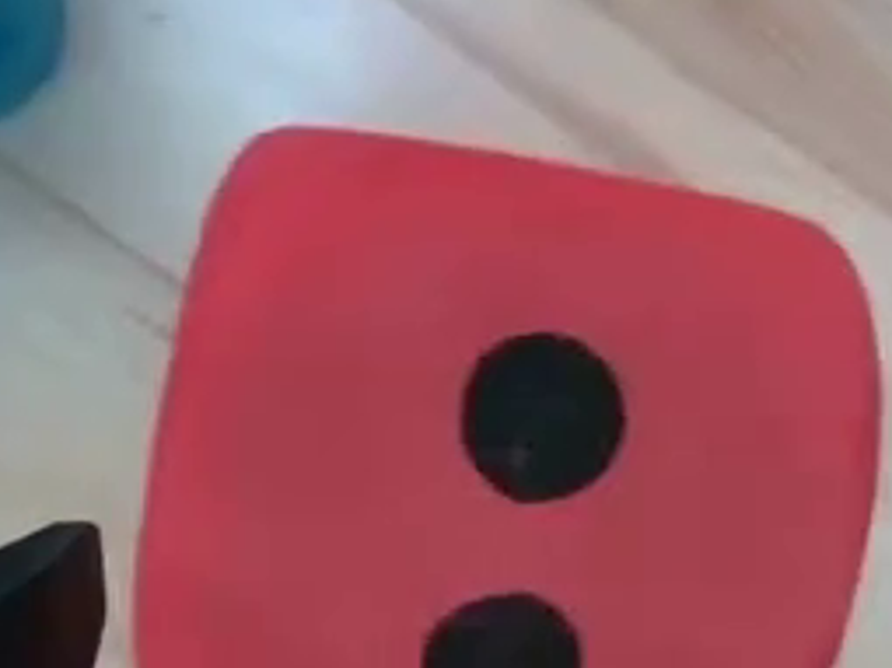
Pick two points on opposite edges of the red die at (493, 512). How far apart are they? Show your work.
Physical size: about 7.8 cm
Endpoints: (155, 445), (855, 585)
Size in the image = sqrt((855 - 155)^2 + (585 - 445)^2) = 714 px
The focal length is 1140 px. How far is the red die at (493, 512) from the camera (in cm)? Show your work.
Depth = focal length * physical size / size in the image = 1140 * 7.8 / 714 = 12.5 cm
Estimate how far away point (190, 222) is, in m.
0.20
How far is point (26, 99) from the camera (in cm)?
19.2
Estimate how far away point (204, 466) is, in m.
0.12
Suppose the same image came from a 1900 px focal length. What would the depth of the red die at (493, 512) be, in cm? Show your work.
Depth = focal length * physical size / size in the image = 1900 * 7.8 / 714 = 20.8 cm
